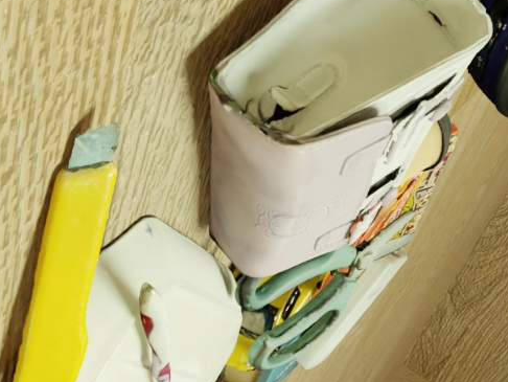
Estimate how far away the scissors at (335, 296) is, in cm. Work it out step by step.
Edges: (241, 304), (413, 234)
Actual size across the view: about 13.5 cm
Size in the image = sqrt((413 - 241)^2 + (304 - 234)^2) = 186 px
Focal length: about 960 px
Distance from the camera = focal length * actual size / size in the image = 960 * 13.5 / 186 = 69.7 cm
